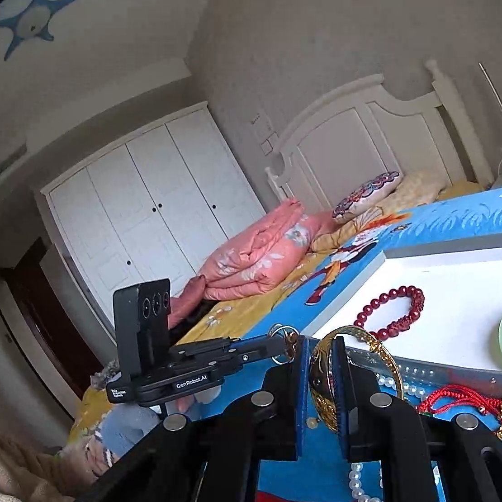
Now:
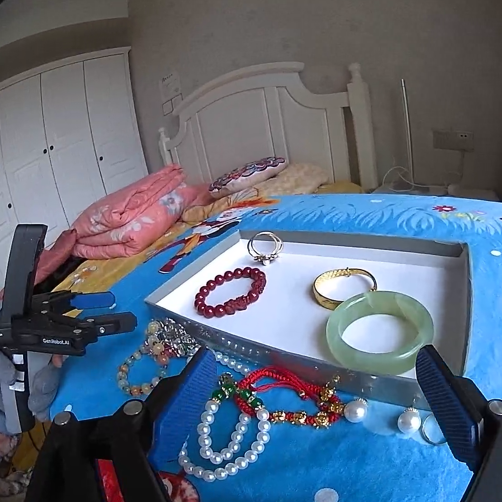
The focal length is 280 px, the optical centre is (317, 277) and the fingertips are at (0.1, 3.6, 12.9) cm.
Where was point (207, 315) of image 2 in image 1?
[369, 341]
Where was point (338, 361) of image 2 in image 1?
out of view
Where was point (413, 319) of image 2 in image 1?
out of view
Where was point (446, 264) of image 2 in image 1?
out of view
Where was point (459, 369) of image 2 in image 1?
out of view
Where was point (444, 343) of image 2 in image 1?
out of view
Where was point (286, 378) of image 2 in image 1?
[465, 395]
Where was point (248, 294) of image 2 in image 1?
[410, 313]
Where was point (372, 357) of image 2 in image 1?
out of view
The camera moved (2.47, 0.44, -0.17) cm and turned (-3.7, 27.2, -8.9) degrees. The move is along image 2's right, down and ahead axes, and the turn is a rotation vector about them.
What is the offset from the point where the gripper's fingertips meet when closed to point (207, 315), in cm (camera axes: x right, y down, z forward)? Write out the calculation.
Same point in image 1: (369, 341)
Lens distortion: too large to triangulate
Depth by eye ~ 25.5 cm
Right of the camera ~ -10.7 cm
Down from the camera ~ 3.7 cm
From the fingertips = (right, down, depth) - fingertips = (-10.7, 3.7, 25.5) - (0.1, 3.6, 12.9) = (-10.8, 0.1, 12.6) cm
Between the fingers? no
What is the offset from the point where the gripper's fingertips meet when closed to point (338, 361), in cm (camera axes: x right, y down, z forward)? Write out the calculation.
Same point in image 1: out of view, so can't triangulate
Depth by eye ~ 18.4 cm
Right of the camera ~ 1.4 cm
Down from the camera ~ 5.7 cm
From the fingertips = (right, down, depth) - fingertips = (1.4, 5.7, 18.4) - (0.1, 3.6, 12.9) = (1.3, 2.1, 5.5) cm
Between the fingers? no
